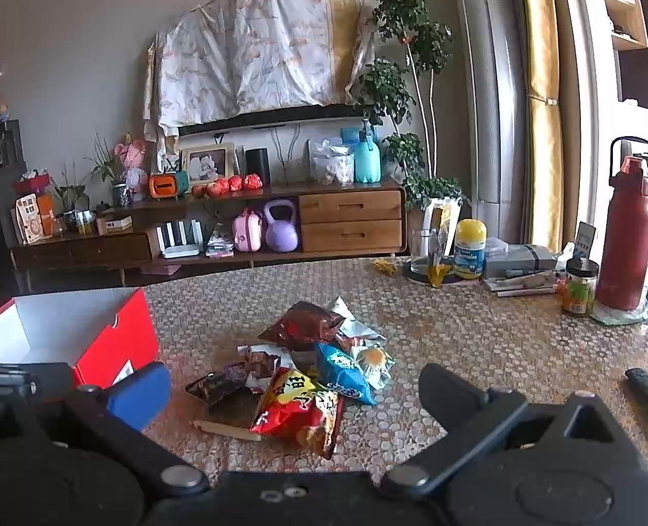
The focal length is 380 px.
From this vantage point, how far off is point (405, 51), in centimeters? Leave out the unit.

175.7

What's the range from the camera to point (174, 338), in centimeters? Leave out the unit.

59.1

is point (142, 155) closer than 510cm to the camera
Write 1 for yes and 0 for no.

1

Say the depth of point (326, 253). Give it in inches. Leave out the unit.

77.4

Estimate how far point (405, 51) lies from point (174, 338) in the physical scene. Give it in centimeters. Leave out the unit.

182.0

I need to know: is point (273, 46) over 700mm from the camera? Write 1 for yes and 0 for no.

1

